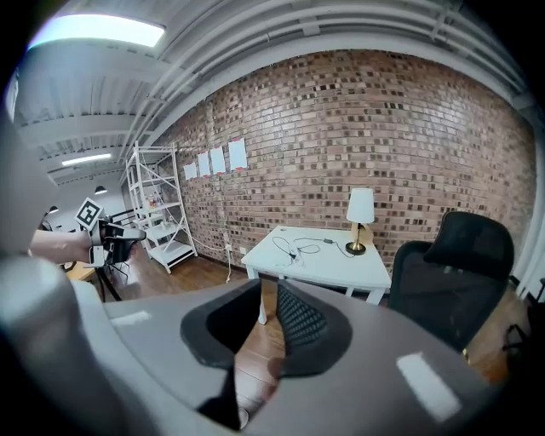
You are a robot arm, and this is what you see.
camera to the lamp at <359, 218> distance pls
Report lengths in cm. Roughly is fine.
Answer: 60 centimeters
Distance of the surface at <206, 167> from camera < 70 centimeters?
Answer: no
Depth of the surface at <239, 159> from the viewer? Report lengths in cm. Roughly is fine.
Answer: 122 centimeters
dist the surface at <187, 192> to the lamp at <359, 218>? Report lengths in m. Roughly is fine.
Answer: 2.12 meters
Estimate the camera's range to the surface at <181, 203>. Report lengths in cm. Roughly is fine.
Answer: 183 centimeters
